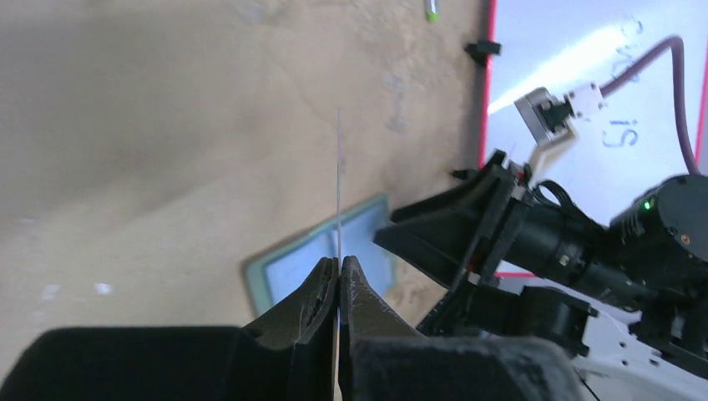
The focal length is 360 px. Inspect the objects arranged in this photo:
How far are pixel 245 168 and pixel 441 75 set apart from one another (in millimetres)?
262

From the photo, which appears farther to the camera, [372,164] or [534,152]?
[372,164]

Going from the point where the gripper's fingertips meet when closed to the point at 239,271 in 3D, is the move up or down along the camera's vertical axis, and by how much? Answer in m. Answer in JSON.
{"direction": "down", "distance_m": 0.021}

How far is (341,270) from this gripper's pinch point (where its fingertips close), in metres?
0.024

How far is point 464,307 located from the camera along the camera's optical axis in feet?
1.621

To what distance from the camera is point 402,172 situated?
1.220 feet

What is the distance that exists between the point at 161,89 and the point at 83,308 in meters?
0.121

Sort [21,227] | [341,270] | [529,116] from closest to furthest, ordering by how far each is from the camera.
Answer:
[341,270]
[21,227]
[529,116]

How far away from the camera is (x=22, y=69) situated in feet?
0.504

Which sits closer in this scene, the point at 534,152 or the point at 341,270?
the point at 341,270

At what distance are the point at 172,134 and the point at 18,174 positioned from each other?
0.068 meters

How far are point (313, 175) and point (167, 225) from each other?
0.370 ft

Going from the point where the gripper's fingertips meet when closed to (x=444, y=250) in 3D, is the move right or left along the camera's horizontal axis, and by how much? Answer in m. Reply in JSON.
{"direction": "right", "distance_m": 0.075}

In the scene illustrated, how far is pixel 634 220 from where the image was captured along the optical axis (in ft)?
0.710

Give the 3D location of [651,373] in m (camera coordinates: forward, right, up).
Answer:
(0.370, 0.305, -0.176)

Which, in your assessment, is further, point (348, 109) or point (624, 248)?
point (348, 109)

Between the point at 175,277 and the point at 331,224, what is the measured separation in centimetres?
12.9

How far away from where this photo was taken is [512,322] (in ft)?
1.489

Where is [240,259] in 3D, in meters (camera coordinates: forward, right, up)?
(0.246, -0.081, -0.038)

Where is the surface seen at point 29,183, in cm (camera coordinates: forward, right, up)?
(16.0, -14.9, 0.9)

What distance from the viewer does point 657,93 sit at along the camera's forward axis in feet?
1.498

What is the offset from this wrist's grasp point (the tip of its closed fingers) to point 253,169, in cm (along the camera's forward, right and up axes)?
(9.5, -6.4, 4.9)

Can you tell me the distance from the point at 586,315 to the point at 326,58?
0.400 m

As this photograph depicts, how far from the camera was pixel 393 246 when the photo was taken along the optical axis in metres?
0.304

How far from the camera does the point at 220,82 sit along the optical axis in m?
0.218

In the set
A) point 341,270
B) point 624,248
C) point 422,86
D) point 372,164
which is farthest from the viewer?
point 422,86

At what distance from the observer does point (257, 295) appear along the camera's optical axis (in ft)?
0.851
